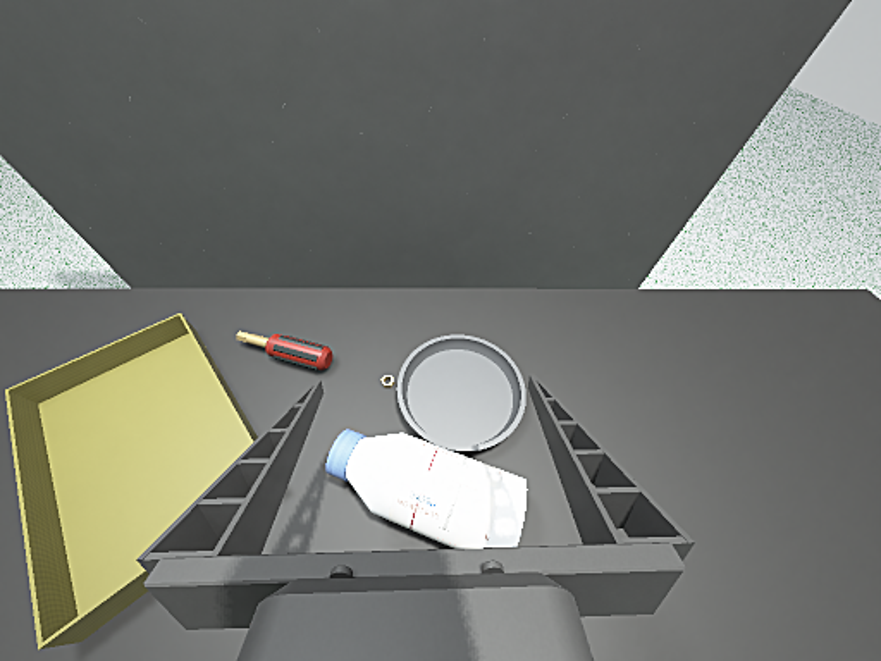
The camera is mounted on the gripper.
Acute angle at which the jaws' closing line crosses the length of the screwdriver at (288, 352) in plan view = 17°
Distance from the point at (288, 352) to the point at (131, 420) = 0.123 m
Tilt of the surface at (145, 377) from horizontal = 0°
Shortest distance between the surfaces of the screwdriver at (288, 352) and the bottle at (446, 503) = 0.070 m
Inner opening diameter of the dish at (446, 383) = 0.097 m
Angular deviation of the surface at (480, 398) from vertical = 90°
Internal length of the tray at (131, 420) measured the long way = 0.179 m
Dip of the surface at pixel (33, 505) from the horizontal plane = 90°
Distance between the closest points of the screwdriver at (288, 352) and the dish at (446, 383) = 0.064 m
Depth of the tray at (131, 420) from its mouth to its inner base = 0.023 m
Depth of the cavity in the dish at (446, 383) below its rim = 0.012 m
